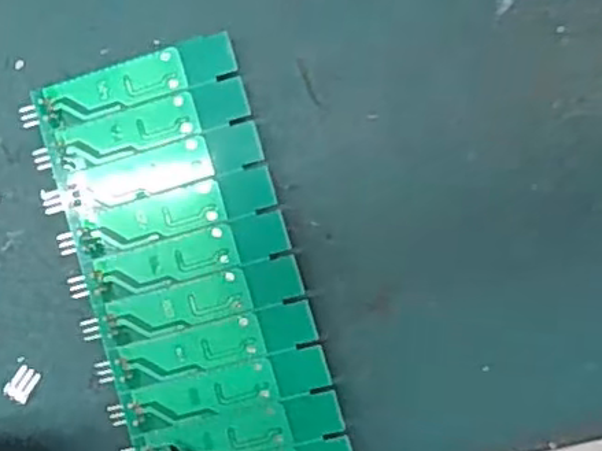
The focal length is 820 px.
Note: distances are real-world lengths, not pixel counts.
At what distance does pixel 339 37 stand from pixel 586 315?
0.382ft

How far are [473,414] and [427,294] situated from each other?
40 mm

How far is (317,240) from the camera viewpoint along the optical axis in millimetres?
265

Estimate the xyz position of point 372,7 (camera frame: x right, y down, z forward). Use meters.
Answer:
(0.020, -0.069, 0.269)

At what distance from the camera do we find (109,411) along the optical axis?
0.252m

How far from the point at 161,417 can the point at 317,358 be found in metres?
0.051

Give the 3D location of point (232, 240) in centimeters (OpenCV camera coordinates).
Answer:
(-2.2, 0.5, 24.9)

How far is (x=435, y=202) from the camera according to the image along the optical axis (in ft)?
0.896

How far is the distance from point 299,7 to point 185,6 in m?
0.036

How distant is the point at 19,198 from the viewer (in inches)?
9.69

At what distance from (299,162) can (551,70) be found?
8.3 cm

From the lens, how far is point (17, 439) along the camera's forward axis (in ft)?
0.808

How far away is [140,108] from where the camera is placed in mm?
245

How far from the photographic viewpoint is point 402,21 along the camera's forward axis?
0.271m

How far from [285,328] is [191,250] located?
0.120ft

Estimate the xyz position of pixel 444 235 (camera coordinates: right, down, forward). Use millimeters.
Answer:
(42, 3, 274)

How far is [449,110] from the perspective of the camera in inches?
10.79

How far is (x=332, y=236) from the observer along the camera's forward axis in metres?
0.266
